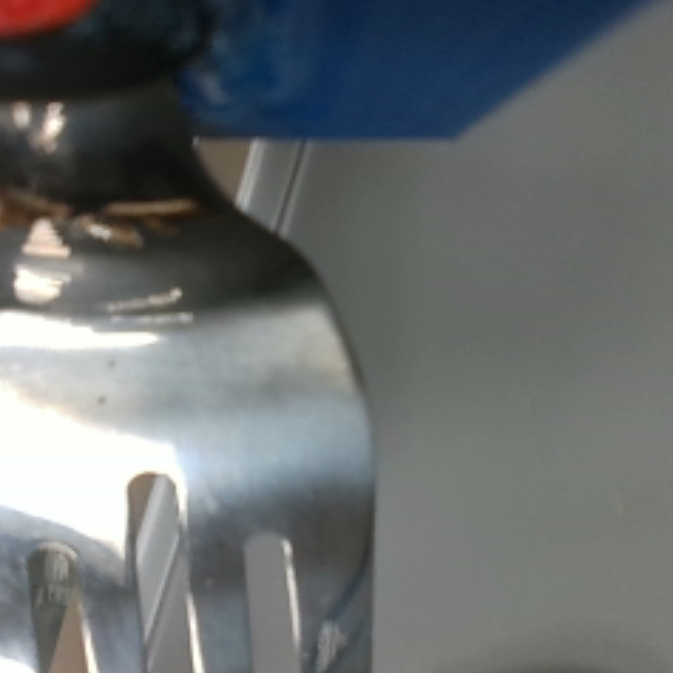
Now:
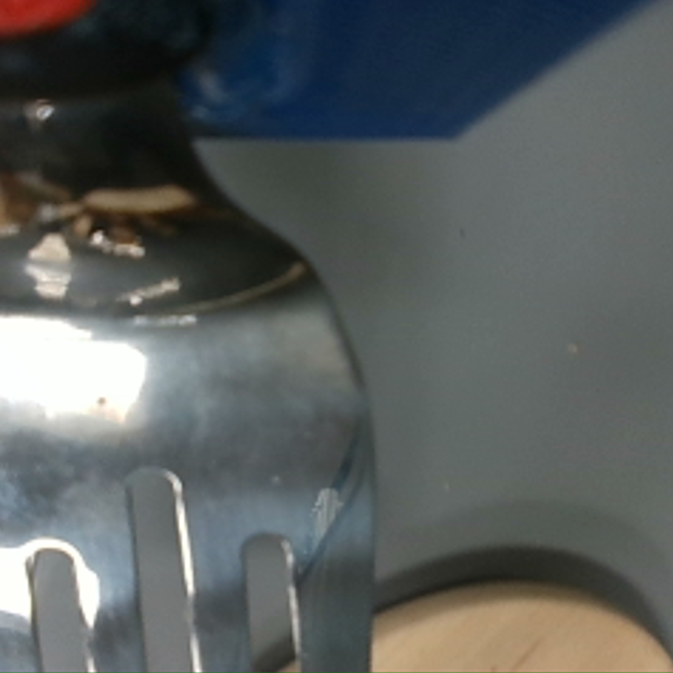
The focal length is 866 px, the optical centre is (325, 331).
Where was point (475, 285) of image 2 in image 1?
[540, 456]
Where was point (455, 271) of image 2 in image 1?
[524, 445]
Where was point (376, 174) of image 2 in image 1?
[464, 368]
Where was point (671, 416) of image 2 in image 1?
out of view
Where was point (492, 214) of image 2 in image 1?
[562, 397]
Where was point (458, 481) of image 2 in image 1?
[505, 612]
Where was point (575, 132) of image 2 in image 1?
[643, 328]
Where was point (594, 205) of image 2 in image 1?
[652, 388]
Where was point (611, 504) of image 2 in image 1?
[631, 623]
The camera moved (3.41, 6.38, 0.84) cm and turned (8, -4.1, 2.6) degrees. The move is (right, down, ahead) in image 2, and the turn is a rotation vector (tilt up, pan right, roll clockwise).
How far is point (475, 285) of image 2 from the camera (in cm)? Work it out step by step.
Same point in image 1: (540, 456)
Lens distortion: small
With the camera's turn undone = (540, 456) rotated by (-8, 4.1, -2.6) degrees = (623, 575)
Shift in y = 575 − 285 = 290 px
Pixels from centre = 575 − 331 = 244 px
Depth = (focal length × move down − pixels from centre × move ahead) ÷ shift = (866 × 6.38 − 244 × 0.84) ÷ 290 = (5525.08 − 204.96) ÷ 290 = 5320.12 ÷ 290 = 18.3 cm
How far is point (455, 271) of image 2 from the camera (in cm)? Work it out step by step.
Same point in image 1: (524, 445)
Lens distortion: small
With the camera's turn undone = (524, 445) rotated by (-8, 4.1, -2.6) degrees = (605, 564)
Shift in y = 564 − 271 = 293 px
Pixels from centre = 564 − 331 = 233 px
Depth = (focal length × move down − pixels from centre × move ahead) ÷ shift = (866 × 6.38 − 233 × 0.84) ÷ 293 = (5525.08 − 195.72) ÷ 293 = 5329.36 ÷ 293 = 18.2 cm
